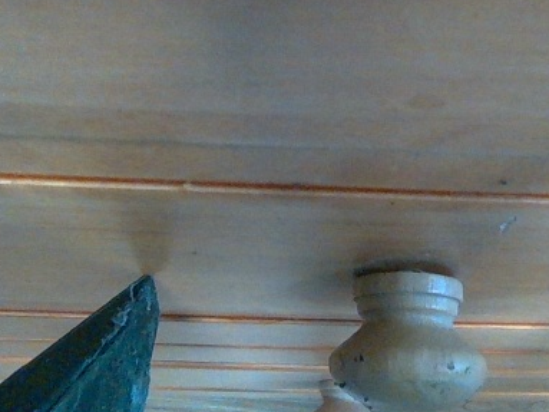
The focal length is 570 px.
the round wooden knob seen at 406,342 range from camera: 9 cm
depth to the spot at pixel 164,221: 8 cm
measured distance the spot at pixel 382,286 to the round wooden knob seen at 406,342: 1 cm
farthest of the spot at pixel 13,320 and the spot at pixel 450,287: the spot at pixel 13,320
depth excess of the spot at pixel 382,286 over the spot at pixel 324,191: 2 cm
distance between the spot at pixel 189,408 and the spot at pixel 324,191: 37 cm
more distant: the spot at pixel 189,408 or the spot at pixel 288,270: the spot at pixel 189,408
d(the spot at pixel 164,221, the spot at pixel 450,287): 5 cm
